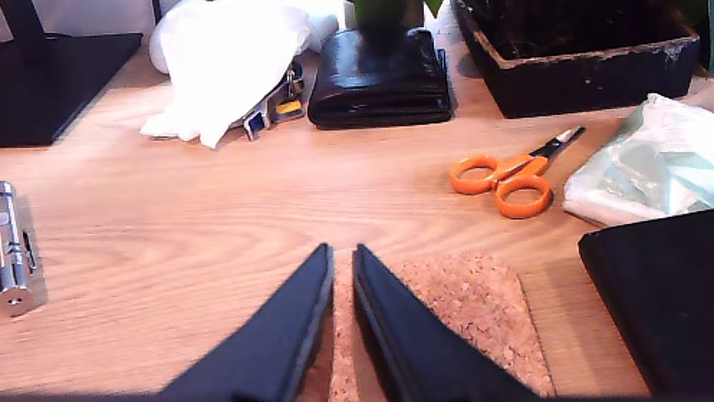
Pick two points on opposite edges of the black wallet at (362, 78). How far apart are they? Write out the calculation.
Physical span ≈ 8.9 cm
Opposite edges: (314, 81), (446, 74)
Apparent span = √((446 − 314)² + (81 − 74)²) = 132 px
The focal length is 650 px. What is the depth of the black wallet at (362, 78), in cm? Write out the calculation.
Depth = focal length × physical span / apparent span = 650 × 8.9 / 132 = 43.8 cm
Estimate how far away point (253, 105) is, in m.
0.437
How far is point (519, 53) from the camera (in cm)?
41.8
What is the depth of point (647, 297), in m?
0.249
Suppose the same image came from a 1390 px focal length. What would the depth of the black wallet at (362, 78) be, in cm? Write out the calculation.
Depth = focal length × physical span / apparent span = 1390 × 8.9 / 132 = 93.7 cm
